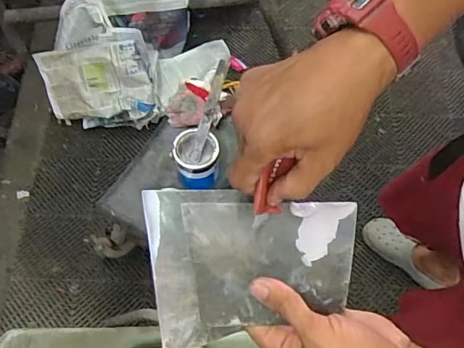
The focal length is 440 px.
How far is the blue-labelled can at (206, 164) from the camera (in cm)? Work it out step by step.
Opposite edges: (195, 127), (195, 189)
True size ≈ 15.0 cm
Size in the image = 189 - 127 = 62 px
Distance from the camera = focal length · true size / size in the image = 440 · 15.0 / 62 = 106.5 cm
